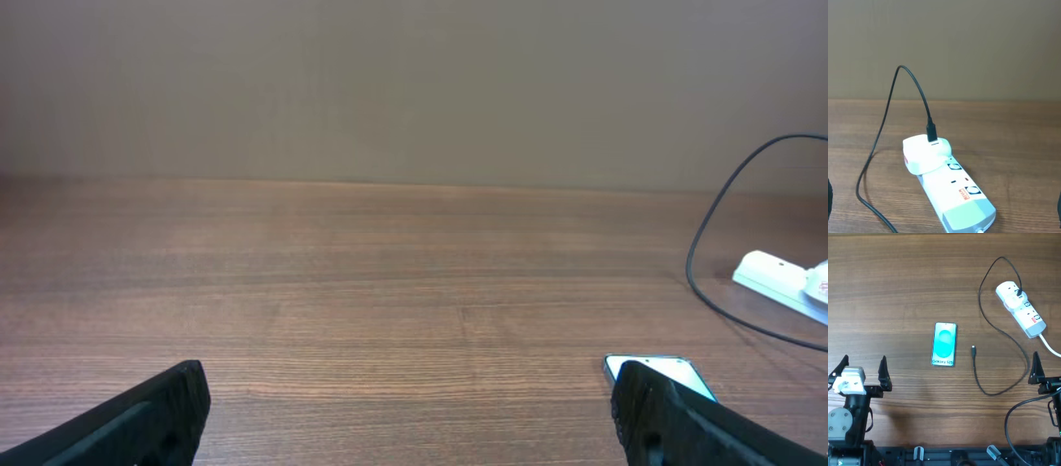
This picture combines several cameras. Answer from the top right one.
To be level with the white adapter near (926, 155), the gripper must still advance 8.0 in.
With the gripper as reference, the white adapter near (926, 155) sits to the left.
